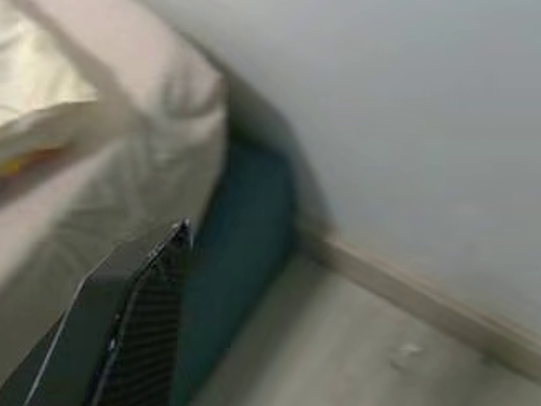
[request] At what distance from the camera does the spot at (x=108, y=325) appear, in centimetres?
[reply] roughly 8.0 cm
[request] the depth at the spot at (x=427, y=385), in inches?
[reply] roughly 31.3 in
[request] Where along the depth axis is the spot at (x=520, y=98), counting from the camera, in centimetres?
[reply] roughly 43.8 cm
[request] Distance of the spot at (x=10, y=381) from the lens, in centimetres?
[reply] roughly 7.6 cm
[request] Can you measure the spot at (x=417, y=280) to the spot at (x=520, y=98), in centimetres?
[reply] roughly 37.2 cm
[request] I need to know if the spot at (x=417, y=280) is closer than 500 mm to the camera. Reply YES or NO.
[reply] NO
